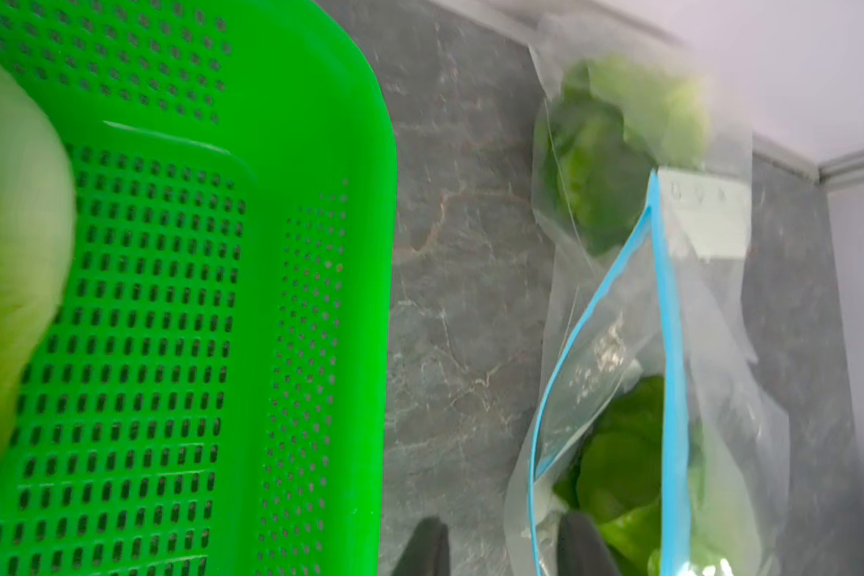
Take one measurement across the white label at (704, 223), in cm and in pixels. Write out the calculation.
Physical span ≈ 5.6 cm
Edge pixels: (704, 174), (704, 259)
Apparent span = 259 - 174 = 85 px
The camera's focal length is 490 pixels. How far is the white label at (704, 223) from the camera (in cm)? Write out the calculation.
Depth = focal length · physical span / apparent span = 490 · 5.6 / 85 = 32.3 cm
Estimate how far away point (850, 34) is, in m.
0.464
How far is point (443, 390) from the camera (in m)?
0.316
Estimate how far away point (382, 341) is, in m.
0.194
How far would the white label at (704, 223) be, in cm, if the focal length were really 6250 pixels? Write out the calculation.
Depth = focal length · physical span / apparent span = 6250 · 5.6 / 85 = 411.8 cm
